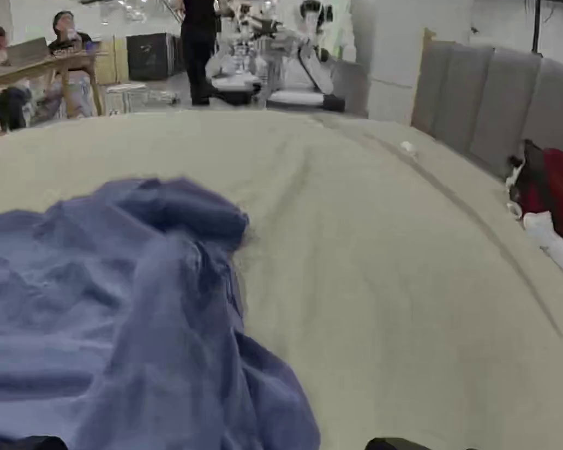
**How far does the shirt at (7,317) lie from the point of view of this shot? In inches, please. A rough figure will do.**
6 inches

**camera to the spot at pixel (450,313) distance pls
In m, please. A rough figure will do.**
0.23 metres

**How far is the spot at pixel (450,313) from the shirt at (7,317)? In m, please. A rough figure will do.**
0.35 metres

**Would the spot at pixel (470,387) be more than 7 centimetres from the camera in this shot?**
yes

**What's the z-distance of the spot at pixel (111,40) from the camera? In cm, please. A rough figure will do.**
590 centimetres

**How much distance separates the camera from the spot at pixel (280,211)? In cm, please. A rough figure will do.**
34 centimetres

